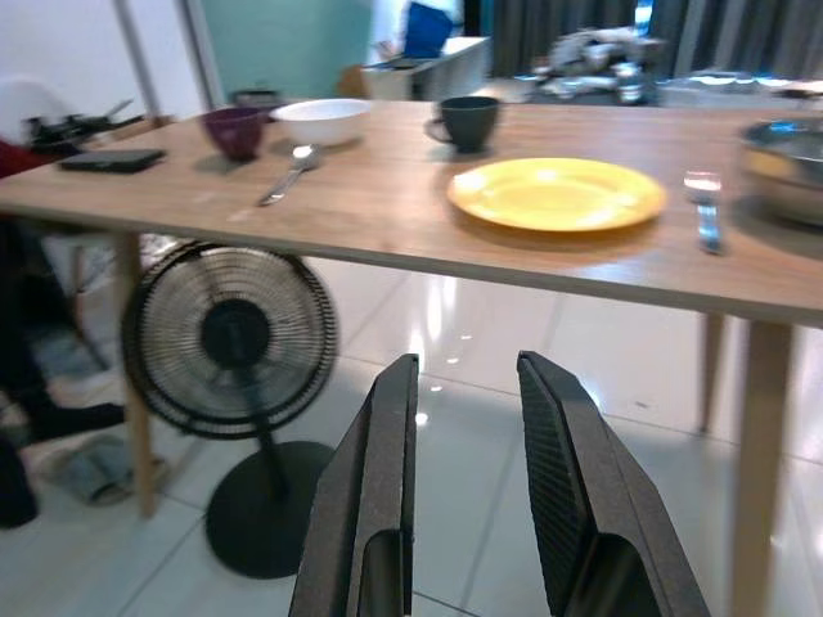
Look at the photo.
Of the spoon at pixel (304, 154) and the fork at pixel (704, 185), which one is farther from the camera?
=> spoon
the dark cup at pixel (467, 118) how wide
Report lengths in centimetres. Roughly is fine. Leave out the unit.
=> 8
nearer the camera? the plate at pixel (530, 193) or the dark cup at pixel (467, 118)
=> plate
